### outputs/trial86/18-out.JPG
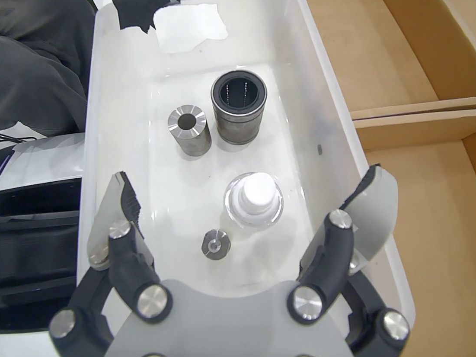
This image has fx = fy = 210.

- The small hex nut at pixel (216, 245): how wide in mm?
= 23
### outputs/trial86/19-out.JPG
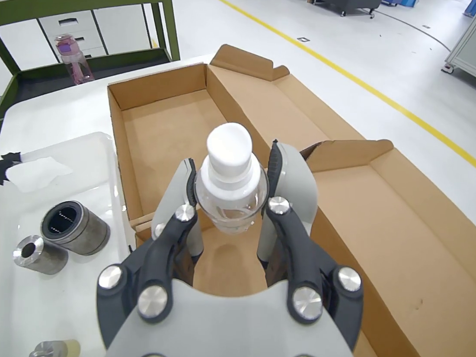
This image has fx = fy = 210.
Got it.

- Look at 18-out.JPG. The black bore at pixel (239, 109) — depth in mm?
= 186
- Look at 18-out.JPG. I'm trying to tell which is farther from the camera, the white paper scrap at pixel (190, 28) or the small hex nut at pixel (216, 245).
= white paper scrap
